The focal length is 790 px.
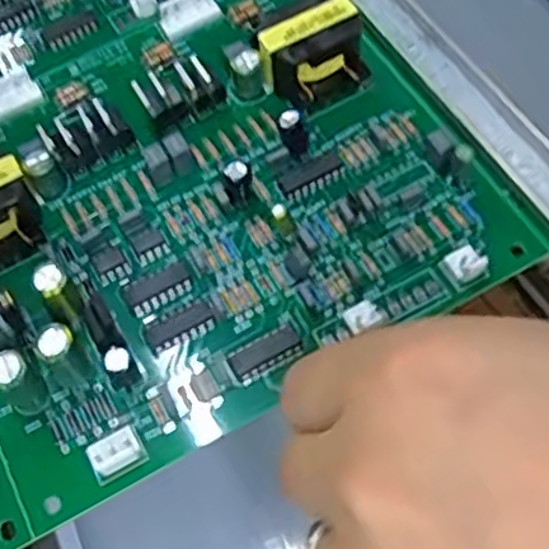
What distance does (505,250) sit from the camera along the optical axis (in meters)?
0.220

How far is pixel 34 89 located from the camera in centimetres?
24.2

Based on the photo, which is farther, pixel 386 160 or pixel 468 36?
pixel 468 36

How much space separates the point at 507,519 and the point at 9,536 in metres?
0.122

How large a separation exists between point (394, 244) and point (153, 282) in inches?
2.63

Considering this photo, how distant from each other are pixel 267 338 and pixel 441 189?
66 millimetres

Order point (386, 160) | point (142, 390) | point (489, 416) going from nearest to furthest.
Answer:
point (489, 416)
point (142, 390)
point (386, 160)

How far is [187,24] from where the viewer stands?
0.252m

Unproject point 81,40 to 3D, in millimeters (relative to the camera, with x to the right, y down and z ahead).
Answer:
(-64, -79, 254)

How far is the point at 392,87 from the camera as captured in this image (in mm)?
241

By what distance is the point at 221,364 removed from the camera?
206 mm

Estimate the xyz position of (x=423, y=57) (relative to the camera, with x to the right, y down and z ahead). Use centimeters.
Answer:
(4.4, -6.6, 24.0)

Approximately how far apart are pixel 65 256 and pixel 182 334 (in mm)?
42

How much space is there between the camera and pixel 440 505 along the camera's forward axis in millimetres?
128

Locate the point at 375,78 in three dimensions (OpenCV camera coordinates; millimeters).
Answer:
(30, -60, 241)

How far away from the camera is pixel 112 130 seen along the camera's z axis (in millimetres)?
223

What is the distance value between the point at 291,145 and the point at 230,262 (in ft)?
0.125

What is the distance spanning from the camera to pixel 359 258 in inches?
8.60

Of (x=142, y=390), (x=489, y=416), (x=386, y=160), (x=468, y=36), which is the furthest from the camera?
(x=468, y=36)

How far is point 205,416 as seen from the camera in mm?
201

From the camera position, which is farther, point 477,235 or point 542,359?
point 477,235

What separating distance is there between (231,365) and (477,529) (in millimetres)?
92
